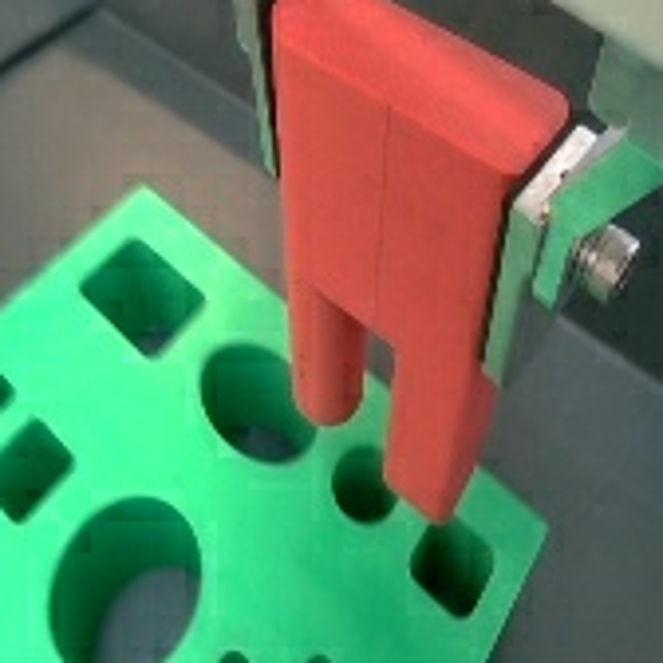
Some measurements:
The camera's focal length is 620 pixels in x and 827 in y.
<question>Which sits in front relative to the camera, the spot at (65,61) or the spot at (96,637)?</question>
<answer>The nearer one is the spot at (96,637).</answer>
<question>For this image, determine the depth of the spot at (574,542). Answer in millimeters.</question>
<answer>Maybe 280 mm.</answer>
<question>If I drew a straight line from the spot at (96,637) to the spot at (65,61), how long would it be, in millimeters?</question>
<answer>About 328 mm.</answer>
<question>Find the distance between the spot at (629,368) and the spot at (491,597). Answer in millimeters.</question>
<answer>~164 mm</answer>
